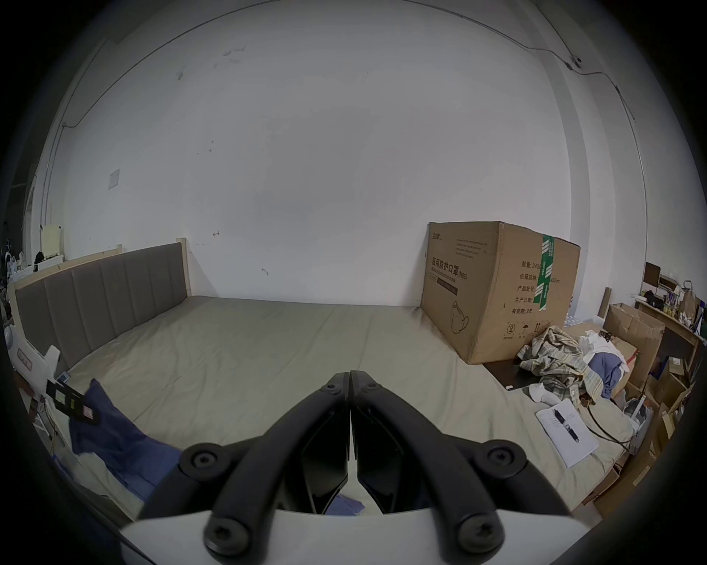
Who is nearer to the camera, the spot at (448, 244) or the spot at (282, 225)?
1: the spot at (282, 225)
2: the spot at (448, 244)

2

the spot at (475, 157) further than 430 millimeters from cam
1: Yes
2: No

1

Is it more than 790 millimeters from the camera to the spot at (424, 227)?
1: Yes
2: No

1

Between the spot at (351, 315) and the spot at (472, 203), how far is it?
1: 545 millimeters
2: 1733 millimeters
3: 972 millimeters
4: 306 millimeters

3

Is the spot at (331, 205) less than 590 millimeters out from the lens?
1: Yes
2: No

2

